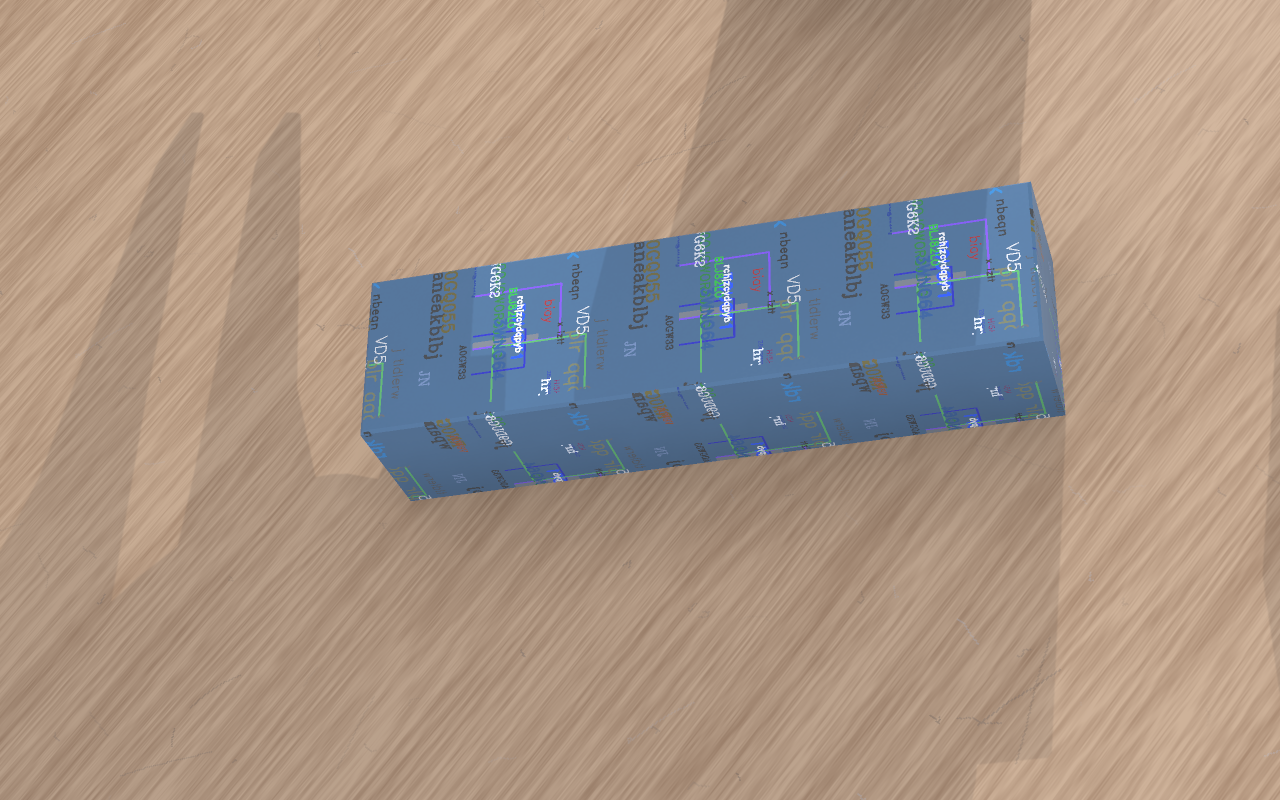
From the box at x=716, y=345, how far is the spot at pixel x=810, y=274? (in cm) I get 3.0 centimeters.
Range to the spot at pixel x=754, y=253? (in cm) It's about 65.9 centimeters away.
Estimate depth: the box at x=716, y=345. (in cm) Looks like 64.9 centimeters.
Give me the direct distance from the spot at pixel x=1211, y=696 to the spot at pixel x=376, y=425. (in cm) Somewhere around 22.0 centimeters.
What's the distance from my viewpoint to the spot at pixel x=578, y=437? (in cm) 66.7 centimeters from the camera.
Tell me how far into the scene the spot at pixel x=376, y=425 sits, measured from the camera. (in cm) Depth: 66.6 centimeters.
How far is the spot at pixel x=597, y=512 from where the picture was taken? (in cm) Estimated at 68.0 centimeters.
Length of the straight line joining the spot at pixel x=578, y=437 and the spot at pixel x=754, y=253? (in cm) 6.6 centimeters or so.
